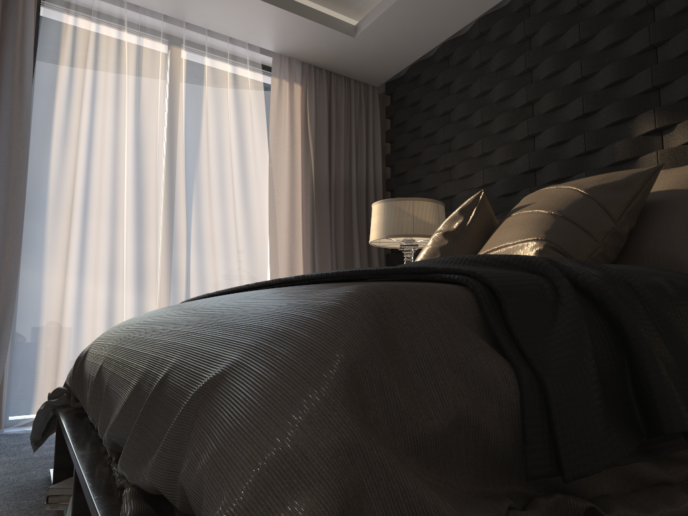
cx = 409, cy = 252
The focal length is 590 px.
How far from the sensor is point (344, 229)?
4470 mm

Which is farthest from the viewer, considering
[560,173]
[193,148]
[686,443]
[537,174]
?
[193,148]

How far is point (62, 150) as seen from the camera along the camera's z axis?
3298 millimetres

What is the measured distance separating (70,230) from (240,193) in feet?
3.56

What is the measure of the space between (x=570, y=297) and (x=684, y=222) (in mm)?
1201

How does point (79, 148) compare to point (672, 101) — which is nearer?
point (672, 101)

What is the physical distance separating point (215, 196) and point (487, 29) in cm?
207

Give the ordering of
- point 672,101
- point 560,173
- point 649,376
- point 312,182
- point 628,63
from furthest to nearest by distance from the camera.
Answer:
point 312,182
point 560,173
point 628,63
point 672,101
point 649,376

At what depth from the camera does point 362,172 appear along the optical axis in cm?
468

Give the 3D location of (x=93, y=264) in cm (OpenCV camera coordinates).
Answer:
(-178, 7, 334)

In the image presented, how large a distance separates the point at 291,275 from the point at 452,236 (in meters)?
2.24

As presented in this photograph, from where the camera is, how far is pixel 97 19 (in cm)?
353

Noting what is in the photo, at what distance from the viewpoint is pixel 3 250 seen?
9.80 ft

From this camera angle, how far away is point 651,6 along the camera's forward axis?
275 centimetres

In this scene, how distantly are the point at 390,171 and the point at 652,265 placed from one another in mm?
3225

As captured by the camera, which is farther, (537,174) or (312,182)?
(312,182)

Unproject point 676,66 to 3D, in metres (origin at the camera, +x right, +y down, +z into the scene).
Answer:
(1.18, -0.82, 2.61)

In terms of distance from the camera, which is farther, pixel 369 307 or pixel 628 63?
pixel 628 63

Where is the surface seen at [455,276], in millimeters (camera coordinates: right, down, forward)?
(59, 31, 753)

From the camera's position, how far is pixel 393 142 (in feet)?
15.3

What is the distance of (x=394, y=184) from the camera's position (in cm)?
461

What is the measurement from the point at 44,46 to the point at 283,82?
149 centimetres

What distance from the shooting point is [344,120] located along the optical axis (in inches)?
182
